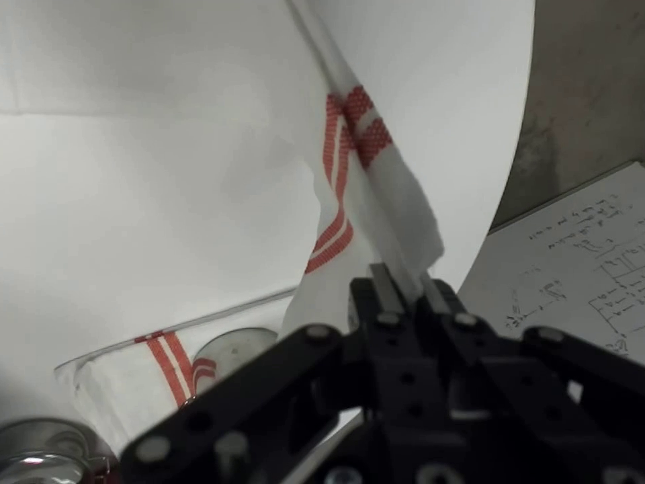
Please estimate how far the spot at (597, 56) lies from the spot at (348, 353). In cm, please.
143.0 centimetres
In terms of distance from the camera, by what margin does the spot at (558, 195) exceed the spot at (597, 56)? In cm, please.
19.5 centimetres
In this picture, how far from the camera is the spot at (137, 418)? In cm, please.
46.1 centimetres
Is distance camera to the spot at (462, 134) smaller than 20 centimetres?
no
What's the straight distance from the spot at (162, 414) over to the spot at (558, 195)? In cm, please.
134.5 centimetres
